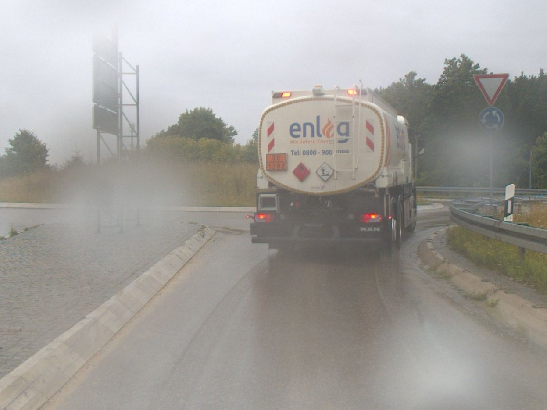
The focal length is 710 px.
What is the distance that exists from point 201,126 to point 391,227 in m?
3.84

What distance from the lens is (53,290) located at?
841 cm

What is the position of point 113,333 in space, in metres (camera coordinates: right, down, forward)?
(-1.53, 1.17, 6.86)

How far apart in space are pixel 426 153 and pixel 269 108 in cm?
295

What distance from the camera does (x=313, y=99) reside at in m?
12.6

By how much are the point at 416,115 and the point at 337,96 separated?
1.44 meters

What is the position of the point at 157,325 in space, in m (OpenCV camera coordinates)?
(-1.19, 1.17, 7.32)

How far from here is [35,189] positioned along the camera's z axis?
3316 centimetres

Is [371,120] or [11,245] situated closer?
[371,120]

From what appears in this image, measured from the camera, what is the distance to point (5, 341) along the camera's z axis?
5.93 metres

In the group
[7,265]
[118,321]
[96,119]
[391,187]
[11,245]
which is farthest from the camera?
[96,119]

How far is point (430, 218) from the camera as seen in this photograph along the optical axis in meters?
12.3

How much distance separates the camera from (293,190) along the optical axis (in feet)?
42.1

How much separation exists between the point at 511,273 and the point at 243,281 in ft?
15.4

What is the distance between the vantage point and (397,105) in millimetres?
12349

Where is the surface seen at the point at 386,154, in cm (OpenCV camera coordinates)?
(200, -85, 1249)

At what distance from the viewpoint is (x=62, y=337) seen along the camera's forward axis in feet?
20.1

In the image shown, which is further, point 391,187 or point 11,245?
point 11,245

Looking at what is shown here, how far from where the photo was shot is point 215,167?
12831 millimetres

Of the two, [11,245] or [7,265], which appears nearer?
[7,265]

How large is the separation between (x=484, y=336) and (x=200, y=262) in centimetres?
665

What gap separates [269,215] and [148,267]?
285 cm

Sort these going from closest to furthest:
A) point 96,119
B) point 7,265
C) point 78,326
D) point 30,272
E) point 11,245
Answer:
point 78,326 → point 30,272 → point 7,265 → point 11,245 → point 96,119
